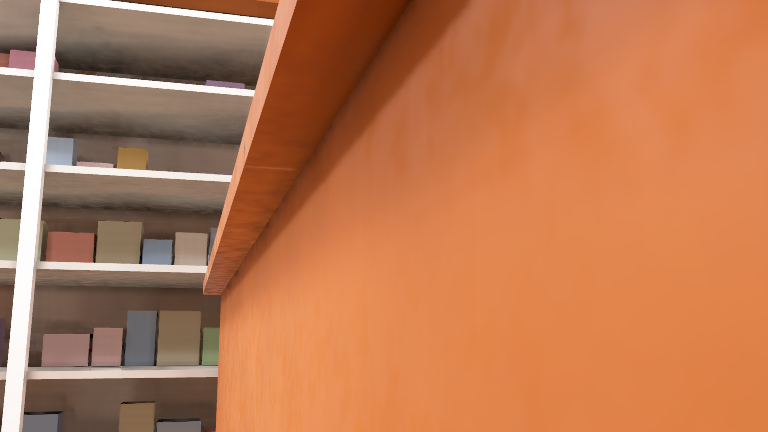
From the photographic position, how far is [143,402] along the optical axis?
3306 millimetres

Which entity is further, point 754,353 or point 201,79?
point 201,79

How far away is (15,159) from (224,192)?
3.934 ft

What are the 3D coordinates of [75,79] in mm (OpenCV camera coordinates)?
(-1304, -577, 3018)

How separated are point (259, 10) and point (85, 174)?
1.849m

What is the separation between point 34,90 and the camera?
292.8 centimetres

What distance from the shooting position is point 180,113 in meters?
3.440

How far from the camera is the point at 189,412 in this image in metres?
3.652

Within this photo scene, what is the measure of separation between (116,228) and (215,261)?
5.994 feet

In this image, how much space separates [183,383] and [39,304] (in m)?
0.812

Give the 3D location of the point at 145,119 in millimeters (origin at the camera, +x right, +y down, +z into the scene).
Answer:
(-1179, -477, 3528)

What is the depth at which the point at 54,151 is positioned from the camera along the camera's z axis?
3352 millimetres

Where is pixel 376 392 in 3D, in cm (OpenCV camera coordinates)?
(-0.5, 12.2, 49.2)

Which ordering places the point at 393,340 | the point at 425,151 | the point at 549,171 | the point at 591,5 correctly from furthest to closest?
1. the point at 393,340
2. the point at 425,151
3. the point at 549,171
4. the point at 591,5

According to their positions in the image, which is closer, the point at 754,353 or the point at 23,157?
the point at 754,353

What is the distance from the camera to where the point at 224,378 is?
233.6 centimetres

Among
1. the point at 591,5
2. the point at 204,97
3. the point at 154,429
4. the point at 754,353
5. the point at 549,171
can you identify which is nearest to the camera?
the point at 754,353

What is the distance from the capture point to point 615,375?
22.0 centimetres

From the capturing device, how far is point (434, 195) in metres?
0.393

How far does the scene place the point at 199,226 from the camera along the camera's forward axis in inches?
150.83

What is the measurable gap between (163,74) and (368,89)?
3.587 metres

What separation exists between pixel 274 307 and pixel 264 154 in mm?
348

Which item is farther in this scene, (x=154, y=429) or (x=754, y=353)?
(x=154, y=429)
